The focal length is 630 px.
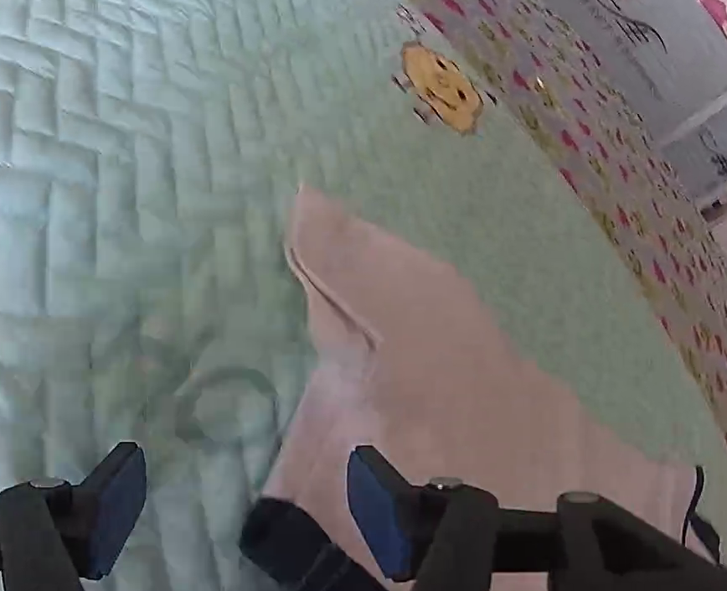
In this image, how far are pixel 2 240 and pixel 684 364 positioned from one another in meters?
0.618

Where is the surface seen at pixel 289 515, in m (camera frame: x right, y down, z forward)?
(-0.020, 0.064, 0.172)

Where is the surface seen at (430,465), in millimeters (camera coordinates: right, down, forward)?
(26, 63, 227)

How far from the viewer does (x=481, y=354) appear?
0.291 meters

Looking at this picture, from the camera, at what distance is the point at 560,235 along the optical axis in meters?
0.448

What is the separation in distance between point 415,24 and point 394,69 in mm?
100

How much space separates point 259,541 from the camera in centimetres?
16.5

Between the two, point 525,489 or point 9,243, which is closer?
point 9,243

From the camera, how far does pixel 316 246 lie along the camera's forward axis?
246 millimetres

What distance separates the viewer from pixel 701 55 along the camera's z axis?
1.711 metres

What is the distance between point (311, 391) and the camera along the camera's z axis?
20.9 centimetres

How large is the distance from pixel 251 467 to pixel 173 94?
0.494 ft

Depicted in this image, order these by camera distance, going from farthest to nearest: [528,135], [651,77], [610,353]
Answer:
1. [651,77]
2. [528,135]
3. [610,353]

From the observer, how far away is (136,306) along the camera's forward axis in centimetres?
17.8

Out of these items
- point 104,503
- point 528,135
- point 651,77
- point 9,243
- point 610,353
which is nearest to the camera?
point 104,503

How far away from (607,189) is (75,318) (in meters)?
0.615

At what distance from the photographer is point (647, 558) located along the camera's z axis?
8.2cm

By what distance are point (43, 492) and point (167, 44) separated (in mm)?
214

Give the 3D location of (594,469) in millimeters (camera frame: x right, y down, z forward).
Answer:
(132, 94, 321)

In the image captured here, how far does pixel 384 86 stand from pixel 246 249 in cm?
18.8

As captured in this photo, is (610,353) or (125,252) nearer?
(125,252)

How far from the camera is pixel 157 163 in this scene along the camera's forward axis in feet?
0.689

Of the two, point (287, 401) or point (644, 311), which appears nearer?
point (287, 401)
